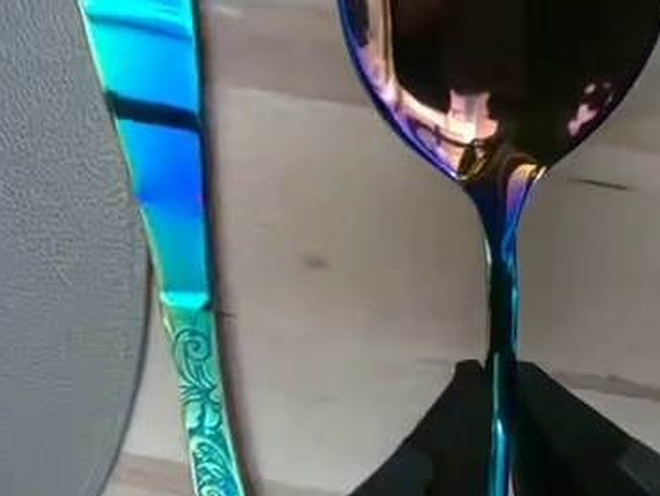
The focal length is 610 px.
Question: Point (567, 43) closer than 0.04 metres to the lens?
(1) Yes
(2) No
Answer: (2) No

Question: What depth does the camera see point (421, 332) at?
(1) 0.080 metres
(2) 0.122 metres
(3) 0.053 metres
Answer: (2) 0.122 metres

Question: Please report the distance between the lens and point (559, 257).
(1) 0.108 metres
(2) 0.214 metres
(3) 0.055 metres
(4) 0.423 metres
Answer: (1) 0.108 metres

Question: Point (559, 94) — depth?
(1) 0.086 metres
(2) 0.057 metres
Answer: (1) 0.086 metres

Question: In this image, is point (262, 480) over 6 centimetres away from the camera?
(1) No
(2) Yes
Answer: (2) Yes

